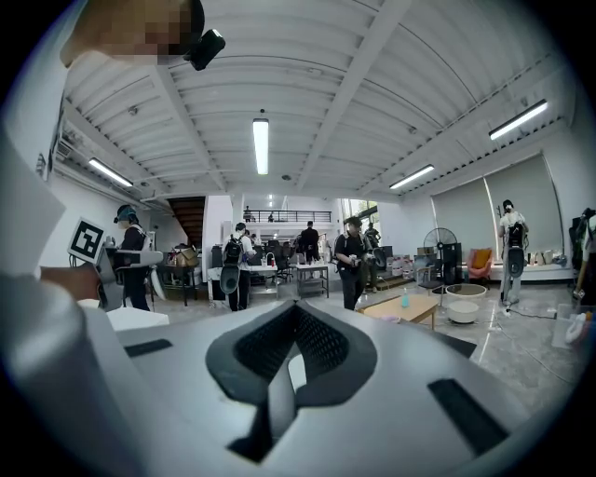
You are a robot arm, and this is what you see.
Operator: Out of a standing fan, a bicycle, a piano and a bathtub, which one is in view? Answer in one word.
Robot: Fan
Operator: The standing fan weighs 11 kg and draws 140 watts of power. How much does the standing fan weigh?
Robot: The standing fan weighs 11 kg.
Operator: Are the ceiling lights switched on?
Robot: Yes, they are on.
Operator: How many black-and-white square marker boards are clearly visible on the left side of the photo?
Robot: There is one black-and-white square marker board.
Operator: how far is the spot at pixel (295, 212) from the spot at pixel (238, 292) in real life
[metres]
Robot: 3.82 m
